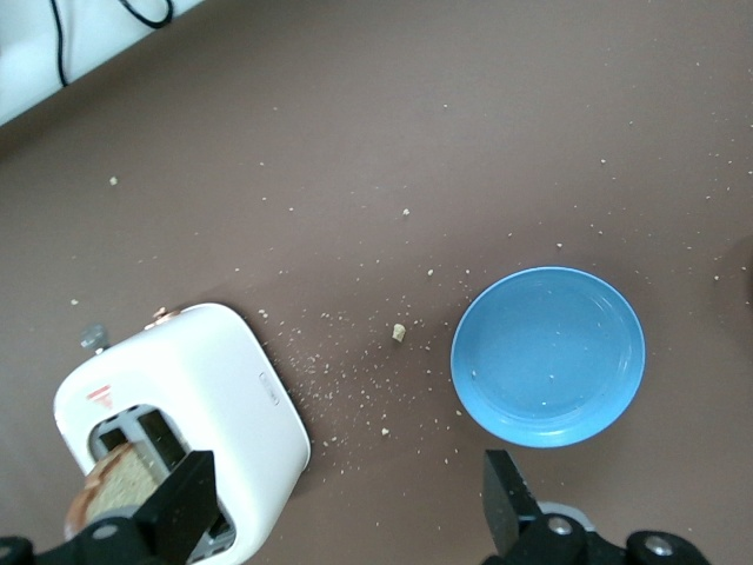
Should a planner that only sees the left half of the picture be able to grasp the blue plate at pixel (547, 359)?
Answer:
No
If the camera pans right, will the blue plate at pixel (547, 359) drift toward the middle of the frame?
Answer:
Yes
